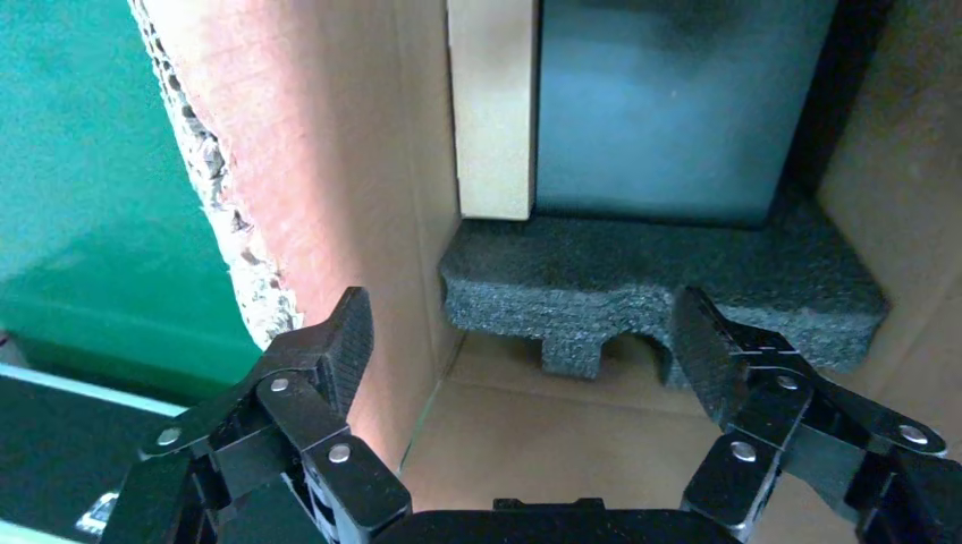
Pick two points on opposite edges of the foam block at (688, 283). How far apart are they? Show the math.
True span ≈ 25.6 cm
Opposite edges: (444, 289), (874, 279)
Apparent span = √((874 − 444)² + (289 − 279)²) = 430 px
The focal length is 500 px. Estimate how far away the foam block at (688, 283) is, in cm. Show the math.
Depth = focal length × true span ÷ apparent span = 500 × 25.6 ÷ 430 = 29.8 cm
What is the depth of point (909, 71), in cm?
26.5
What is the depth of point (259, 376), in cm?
11.4
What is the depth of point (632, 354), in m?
0.367
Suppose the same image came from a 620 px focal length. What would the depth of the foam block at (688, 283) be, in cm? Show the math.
Depth = focal length × true span ÷ apparent span = 620 × 25.6 ÷ 430 = 36.9 cm
